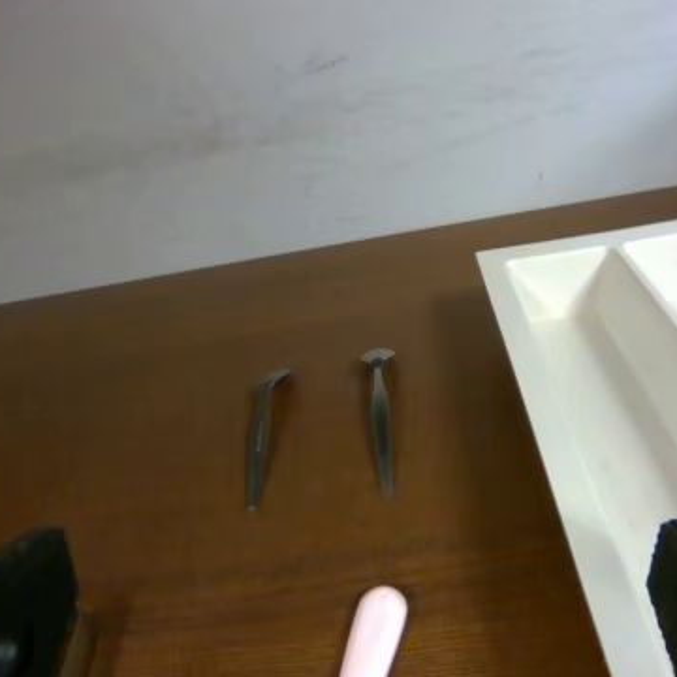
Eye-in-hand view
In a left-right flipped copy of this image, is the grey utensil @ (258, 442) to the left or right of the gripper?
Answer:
right
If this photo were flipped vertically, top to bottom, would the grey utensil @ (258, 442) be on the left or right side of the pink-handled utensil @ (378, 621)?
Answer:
left
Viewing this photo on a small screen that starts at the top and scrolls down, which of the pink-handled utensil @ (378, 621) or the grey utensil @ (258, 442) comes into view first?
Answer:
the grey utensil
